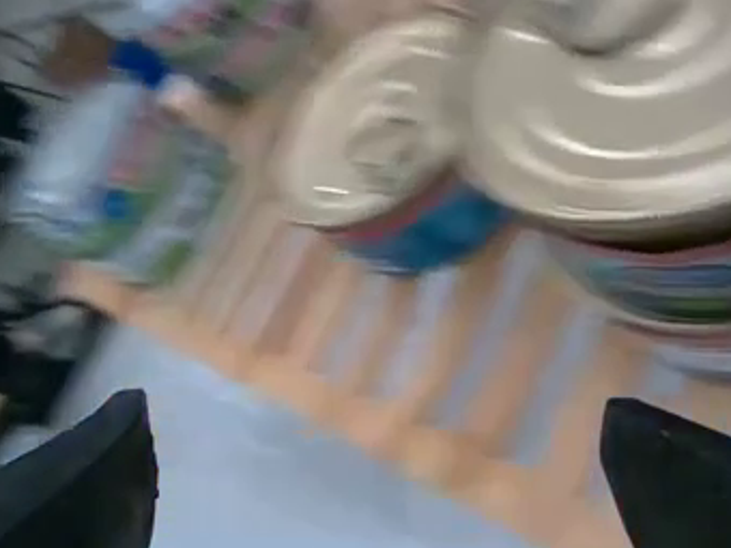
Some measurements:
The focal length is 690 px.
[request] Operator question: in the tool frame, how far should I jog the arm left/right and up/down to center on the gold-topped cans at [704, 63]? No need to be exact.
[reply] 5 cm to the right, then 5 cm up
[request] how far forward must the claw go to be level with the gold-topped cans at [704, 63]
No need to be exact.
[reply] 2 cm
